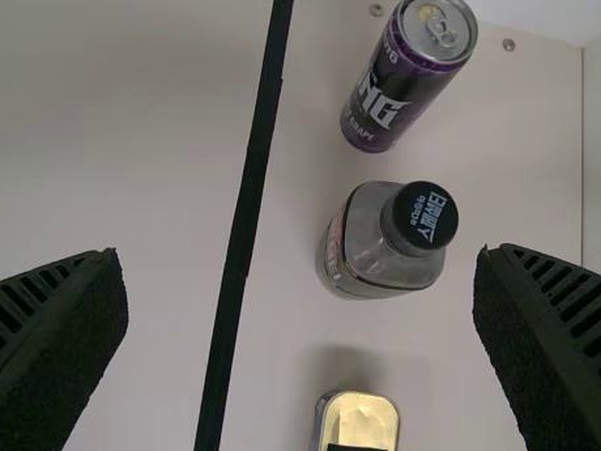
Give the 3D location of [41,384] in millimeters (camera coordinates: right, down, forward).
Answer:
(-39, 24, 79)

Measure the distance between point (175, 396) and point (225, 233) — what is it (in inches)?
5.07

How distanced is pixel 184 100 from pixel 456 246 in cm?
26.6

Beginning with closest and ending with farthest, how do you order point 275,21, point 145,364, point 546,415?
1. point 546,415
2. point 145,364
3. point 275,21

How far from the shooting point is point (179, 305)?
1.313ft

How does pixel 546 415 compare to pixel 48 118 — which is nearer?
pixel 546 415

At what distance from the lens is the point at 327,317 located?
1.361 ft

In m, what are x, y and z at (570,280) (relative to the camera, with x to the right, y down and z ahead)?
(0.048, 0.010, 0.088)

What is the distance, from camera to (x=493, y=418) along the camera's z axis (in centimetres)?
41.6

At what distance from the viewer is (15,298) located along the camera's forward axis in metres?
0.091

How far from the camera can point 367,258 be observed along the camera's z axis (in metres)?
0.300

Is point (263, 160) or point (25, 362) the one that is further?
point (263, 160)

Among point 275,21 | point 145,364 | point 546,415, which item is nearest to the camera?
point 546,415

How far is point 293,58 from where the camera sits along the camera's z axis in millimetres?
465

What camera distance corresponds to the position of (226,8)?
0.466 m

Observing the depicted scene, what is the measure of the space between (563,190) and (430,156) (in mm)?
139

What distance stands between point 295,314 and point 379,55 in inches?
8.10

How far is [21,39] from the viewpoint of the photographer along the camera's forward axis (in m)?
0.431

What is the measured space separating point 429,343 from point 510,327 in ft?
1.148

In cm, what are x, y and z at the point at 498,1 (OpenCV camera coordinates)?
(19.0, -21.5, 47.9)

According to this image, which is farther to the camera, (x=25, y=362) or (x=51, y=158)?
(x=51, y=158)

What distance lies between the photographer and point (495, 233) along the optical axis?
0.456 m

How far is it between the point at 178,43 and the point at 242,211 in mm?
158
